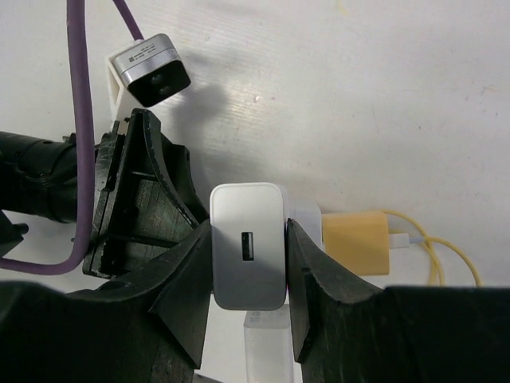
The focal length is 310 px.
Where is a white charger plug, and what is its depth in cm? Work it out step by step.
Location: (248, 263)
Opposite edges: (251, 183), (251, 310)
Size in the image = 310 - 183 = 127 px
Actual size: about 5.2 cm
Distance from the camera = focal length * actual size / size in the image = 310 * 5.2 / 127 = 12.7 cm
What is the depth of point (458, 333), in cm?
3.1
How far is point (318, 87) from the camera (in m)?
0.27
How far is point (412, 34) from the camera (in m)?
0.26
